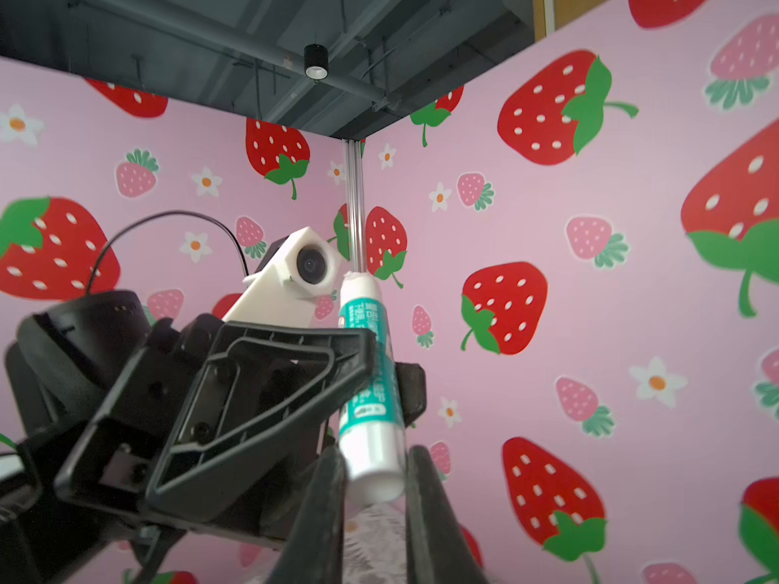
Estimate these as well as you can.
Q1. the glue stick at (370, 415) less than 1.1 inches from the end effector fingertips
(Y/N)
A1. Y.

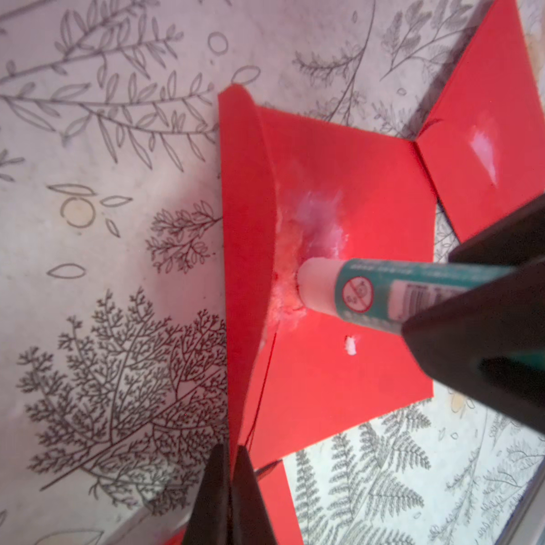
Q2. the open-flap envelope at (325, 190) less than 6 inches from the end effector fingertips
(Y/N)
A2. Y.

